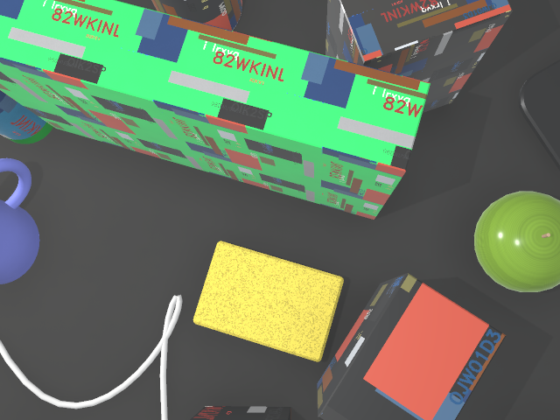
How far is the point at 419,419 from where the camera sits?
1.153 feet

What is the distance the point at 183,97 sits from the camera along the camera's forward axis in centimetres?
35.4

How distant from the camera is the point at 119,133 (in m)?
0.49

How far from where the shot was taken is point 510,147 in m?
0.53

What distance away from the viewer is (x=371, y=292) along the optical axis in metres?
0.52

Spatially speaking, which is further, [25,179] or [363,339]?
[25,179]

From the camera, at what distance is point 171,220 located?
0.54m

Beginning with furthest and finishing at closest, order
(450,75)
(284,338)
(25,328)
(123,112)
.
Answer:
1. (25,328)
2. (284,338)
3. (450,75)
4. (123,112)

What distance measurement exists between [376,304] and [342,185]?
8.5cm

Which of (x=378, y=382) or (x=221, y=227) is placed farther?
(x=221, y=227)

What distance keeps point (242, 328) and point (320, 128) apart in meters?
0.21

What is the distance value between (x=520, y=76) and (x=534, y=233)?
6.39 inches

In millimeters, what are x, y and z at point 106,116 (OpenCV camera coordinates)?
(-121, -65, 439)

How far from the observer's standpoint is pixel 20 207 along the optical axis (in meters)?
0.55

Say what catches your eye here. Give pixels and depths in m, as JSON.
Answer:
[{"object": "box", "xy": [416, 38], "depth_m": 0.374}, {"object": "sponge", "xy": [269, 301], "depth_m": 0.496}]

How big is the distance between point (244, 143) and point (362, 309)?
0.20 meters

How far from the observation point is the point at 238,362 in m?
0.52

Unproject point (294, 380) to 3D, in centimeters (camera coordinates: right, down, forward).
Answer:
(1.2, 13.9, 51.3)
